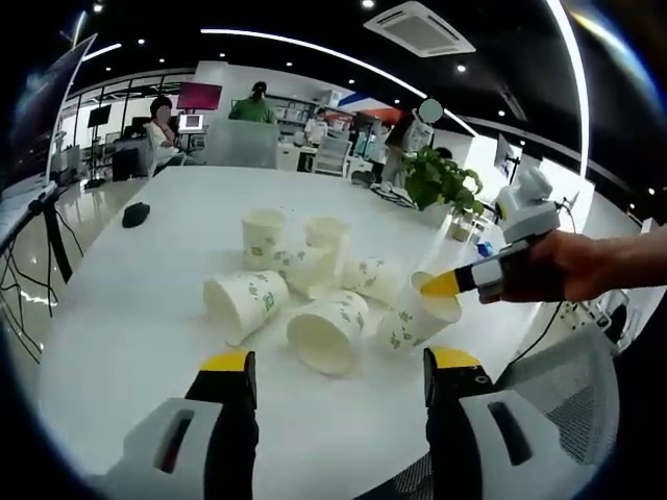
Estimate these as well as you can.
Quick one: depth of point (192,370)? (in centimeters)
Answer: 16 cm, roughly.
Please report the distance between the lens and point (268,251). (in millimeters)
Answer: Its depth is about 312 mm.
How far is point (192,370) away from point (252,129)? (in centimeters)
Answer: Around 136 cm, point to point.
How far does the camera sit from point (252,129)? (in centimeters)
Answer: Maybe 114 cm.
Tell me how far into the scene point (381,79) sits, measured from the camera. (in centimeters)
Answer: That's 396 cm.
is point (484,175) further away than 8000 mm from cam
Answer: no
